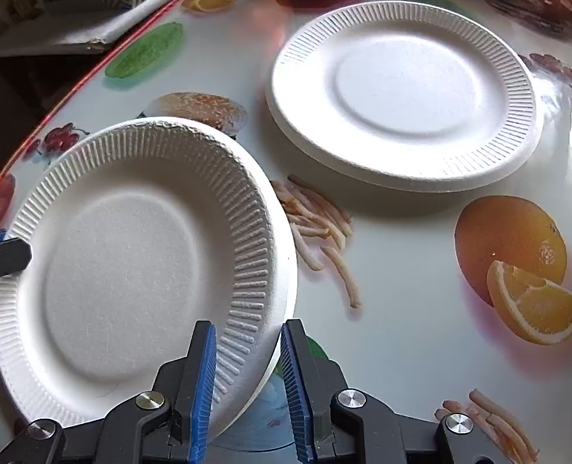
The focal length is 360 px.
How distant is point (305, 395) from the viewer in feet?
0.27

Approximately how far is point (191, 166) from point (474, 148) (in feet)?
0.49

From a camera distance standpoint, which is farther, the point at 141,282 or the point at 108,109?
the point at 108,109

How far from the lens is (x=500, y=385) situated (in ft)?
0.40

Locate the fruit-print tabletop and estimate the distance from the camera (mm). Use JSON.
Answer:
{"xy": [406, 263], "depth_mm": 155}

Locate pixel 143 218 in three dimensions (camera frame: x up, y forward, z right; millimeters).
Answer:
(7, 166, -70)

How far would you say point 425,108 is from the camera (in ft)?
0.64

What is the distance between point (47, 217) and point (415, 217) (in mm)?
198

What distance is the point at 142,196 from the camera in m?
0.17

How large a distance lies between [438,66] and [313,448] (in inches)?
9.14

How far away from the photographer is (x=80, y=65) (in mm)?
762

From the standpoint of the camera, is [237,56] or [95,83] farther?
[95,83]

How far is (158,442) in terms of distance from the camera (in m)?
0.07

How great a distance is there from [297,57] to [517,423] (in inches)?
9.57

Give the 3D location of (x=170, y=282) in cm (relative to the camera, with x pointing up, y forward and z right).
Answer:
(-2.2, 15.2, -5.1)

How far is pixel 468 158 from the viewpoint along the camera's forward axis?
0.17m

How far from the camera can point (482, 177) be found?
0.15 m

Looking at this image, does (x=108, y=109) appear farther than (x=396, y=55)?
Yes
